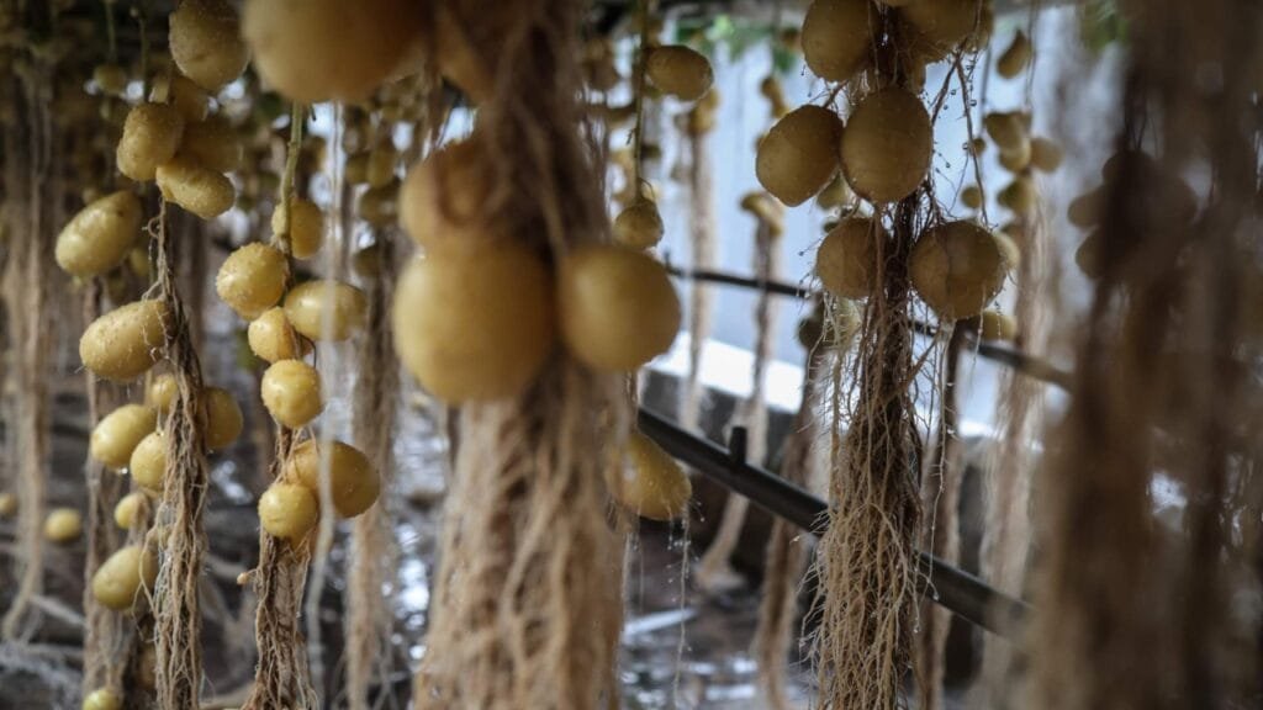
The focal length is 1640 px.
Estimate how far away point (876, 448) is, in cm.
48.5
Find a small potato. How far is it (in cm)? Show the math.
Pixel: (616, 307)
Endpoints: (575, 249), (651, 358)
Size in the image = sqrt((651 - 575)^2 + (358 - 249)^2) = 133 px
Physical size: about 2.7 cm
Distance from the camera = focal length * physical size / size in the image = 1640 * 2.7 / 133 = 33.3 cm
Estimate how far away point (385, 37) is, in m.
0.339
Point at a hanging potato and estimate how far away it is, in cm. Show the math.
Pixel: (475, 321)
Endpoints: (396, 351), (553, 292)
Size in the image = sqrt((553 - 396)^2 + (351 - 292)^2) = 168 px
Physical size: about 3.4 cm
Distance from the camera = focal length * physical size / size in the image = 1640 * 3.4 / 168 = 33.2 cm
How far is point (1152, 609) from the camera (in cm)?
32.6
